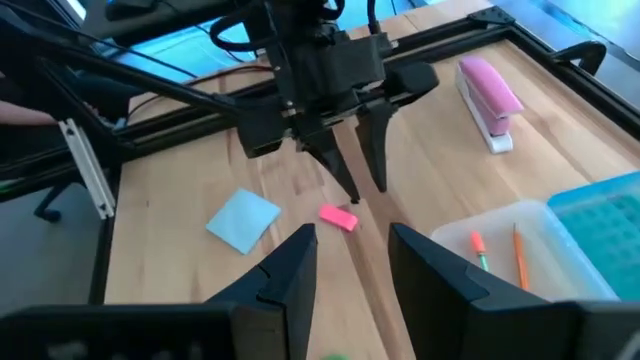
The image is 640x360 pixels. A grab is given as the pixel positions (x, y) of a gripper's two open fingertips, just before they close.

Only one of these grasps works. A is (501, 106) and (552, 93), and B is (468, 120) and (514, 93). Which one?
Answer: B

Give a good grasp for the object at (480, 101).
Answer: [[465, 110], [524, 112]]

